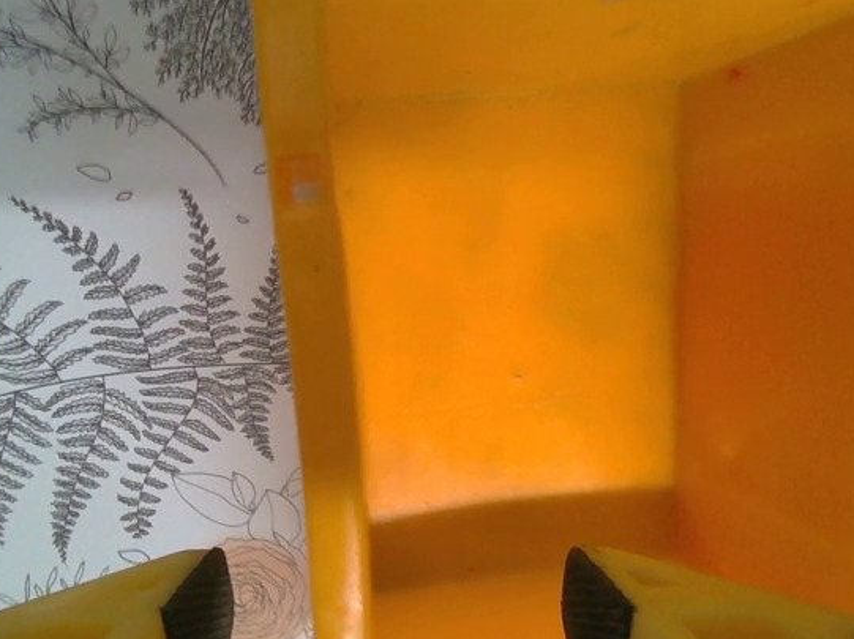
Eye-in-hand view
**Question:** From the wrist camera, does the yellow-orange bin @ (581, 201) show up left or right of the gripper?
A. left
B. right
**Answer:** B

**Question:** The yellow-orange bin @ (581, 201) — depth?
A. 17.3 centimeters
B. 56.7 centimeters
C. 31.3 centimeters
**Answer:** A

